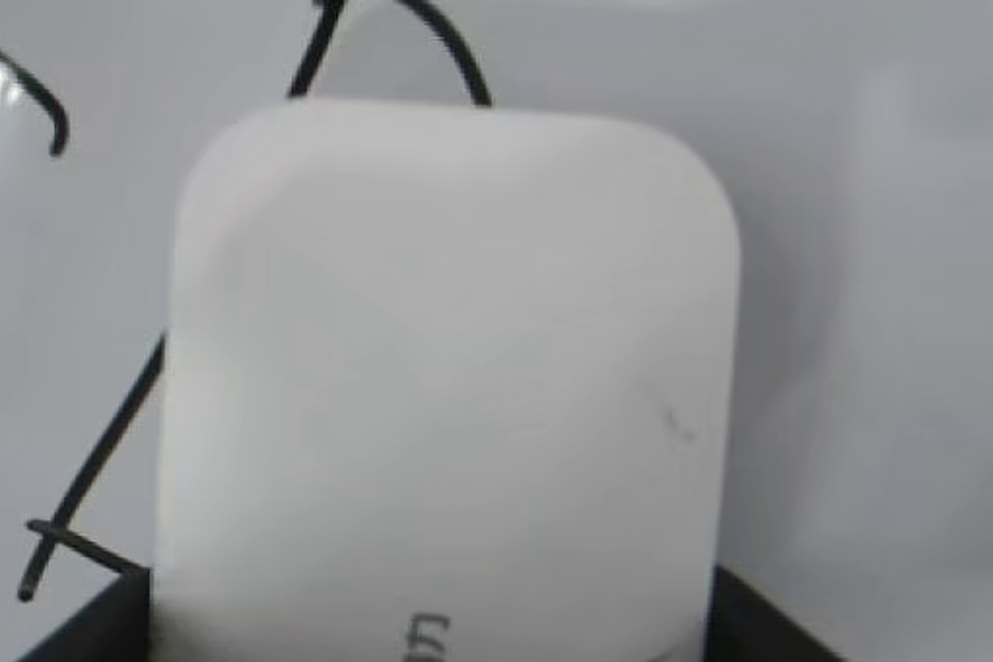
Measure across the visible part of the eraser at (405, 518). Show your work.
Actual size ≈ 6.0 cm
Opposite edges: (159, 513), (718, 525)
Apparent size = √((718 − 159)² + (525 − 513)²) = 559 px
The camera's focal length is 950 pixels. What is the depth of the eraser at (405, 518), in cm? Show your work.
Distance = focal length × actual size / apparent size = 950 × 6.0 / 559 = 10.2 cm
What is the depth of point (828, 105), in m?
0.13
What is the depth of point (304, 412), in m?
0.10
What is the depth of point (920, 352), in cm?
13.7
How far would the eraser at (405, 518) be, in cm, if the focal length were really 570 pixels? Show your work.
Distance = focal length × actual size / apparent size = 570 × 6.0 / 559 = 6.1 cm
